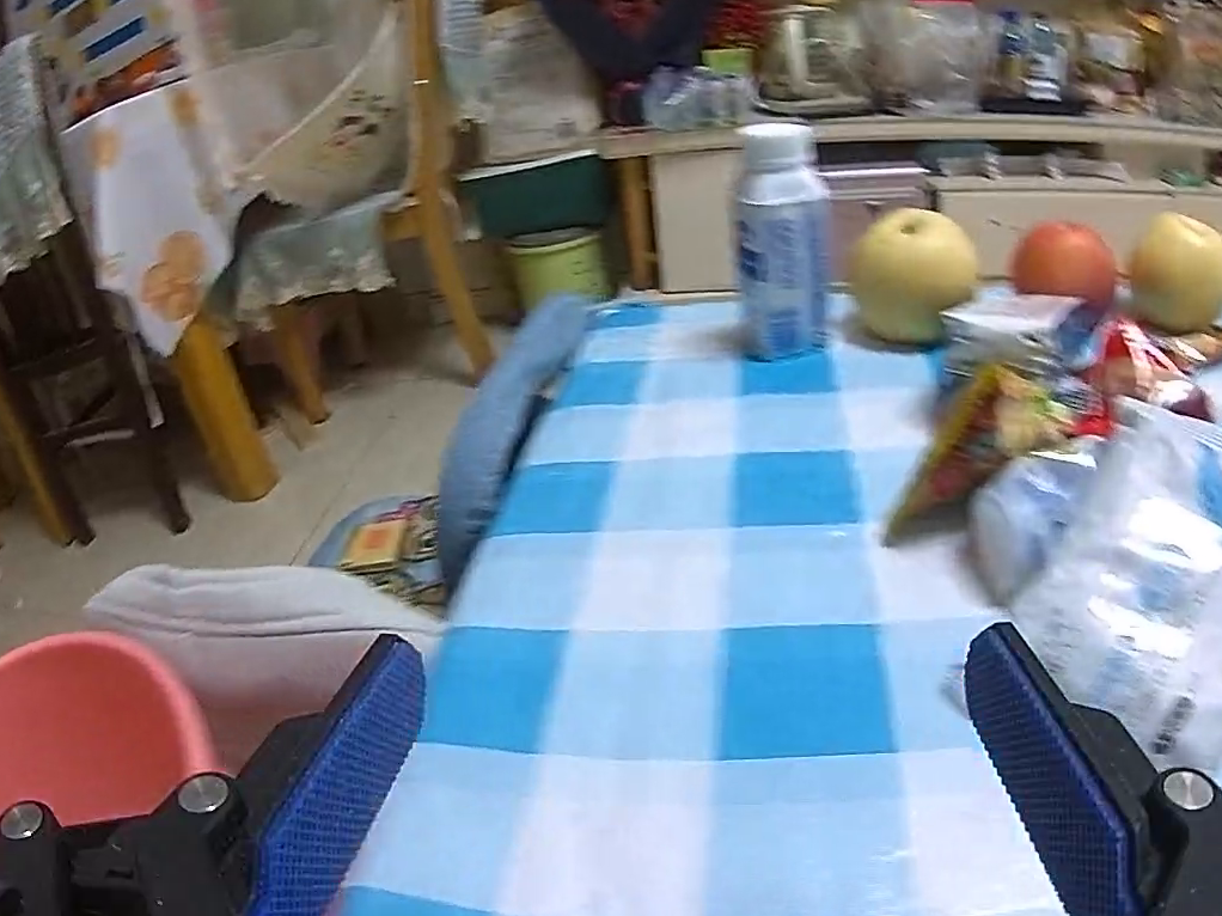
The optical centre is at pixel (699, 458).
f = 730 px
What are the camera-frame x, y, z coordinates of the triangular snack wrapper, in centimeters? The axes are x right, y down, z forward.
(10.1, -0.1, 25.6)

What translation vector, in centimeters, points from the camera to the yellow pear? Axes: x right, y down, z forward.
(12.6, -10.4, 40.2)

With axes x right, y down, z forward, give the vector in centimeters that goes from the camera to the red apple.
(22.7, -10.8, 40.0)

Determine the vector, in centimeters, from the camera's origin to the white plastic pouch, with components along x right, y down, z forward.
(15.3, 4.1, 19.6)

From the gripper camera's point of view, where exactly is the white bottle? Please answer with x, y, z in centimeters using the axes x right, y down, z forward.
(5.0, -11.1, 39.5)

